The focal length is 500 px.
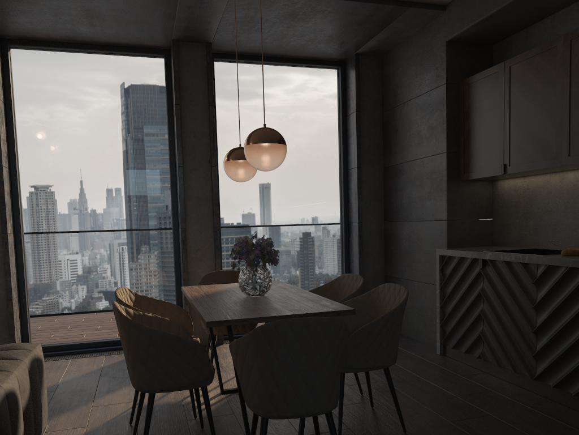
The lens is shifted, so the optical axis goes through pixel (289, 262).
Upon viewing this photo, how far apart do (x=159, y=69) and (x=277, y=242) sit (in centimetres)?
215

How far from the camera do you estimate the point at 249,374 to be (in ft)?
7.07

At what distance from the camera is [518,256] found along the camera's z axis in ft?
11.4

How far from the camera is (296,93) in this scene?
18.0ft

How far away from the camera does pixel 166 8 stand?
411 cm

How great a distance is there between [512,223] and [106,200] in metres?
3.85

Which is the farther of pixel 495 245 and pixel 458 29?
pixel 495 245

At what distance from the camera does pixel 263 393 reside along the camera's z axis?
83.1 inches

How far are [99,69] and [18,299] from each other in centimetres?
236

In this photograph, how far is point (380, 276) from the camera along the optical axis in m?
5.64

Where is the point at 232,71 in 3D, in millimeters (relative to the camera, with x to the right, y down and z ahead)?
(-600, -2021, 5274)

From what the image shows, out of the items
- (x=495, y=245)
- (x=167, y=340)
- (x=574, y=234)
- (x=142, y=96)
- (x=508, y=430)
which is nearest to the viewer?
(x=167, y=340)

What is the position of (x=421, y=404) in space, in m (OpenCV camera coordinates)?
(0.87, 0.93, 3.31)

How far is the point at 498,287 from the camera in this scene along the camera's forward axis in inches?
148

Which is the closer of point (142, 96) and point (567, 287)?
point (567, 287)

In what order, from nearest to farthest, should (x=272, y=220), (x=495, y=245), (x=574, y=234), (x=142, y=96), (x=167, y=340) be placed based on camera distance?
(x=167, y=340) < (x=574, y=234) < (x=495, y=245) < (x=142, y=96) < (x=272, y=220)

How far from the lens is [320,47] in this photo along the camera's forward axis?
5139 millimetres

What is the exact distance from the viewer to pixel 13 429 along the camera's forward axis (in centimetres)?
215

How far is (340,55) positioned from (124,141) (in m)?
2.46

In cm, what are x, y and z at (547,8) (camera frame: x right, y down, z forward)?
(192, -190, 372)

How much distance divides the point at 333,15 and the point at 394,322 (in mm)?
2939

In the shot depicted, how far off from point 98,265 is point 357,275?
2.80 m

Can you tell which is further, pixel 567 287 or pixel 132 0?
pixel 132 0
